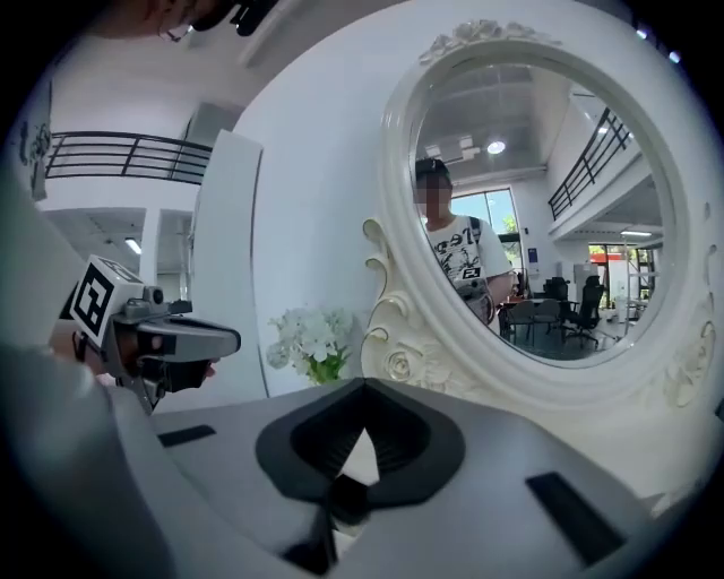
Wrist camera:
Q: Need depth of the spot at [371, 362] from the camera. Use inches. Number only.
A: 11.1
Q: Is the spot at [414, 276] nearer to the point the photo was taken from than the spot at [303, 379]?
A: yes
Q: the spot at [302, 283] vs the spot at [257, 294], which is further away
A: spot at [257, 294]
Q: How far away from the viewer does the spot at [236, 241] sit (inches)? Number only.
A: 24.6
Q: What's the distance to the spot at [224, 402] from the camera position (inches)? Number only.
A: 21.4
Q: I'd like to know the distance between the spot at [224, 402] and the spot at [371, 362]. Use inches. Number only.
A: 30.1
Q: What's the straight distance from the spot at [257, 294] over to the spot at [302, 283] (inches)? Number only.
A: 14.3
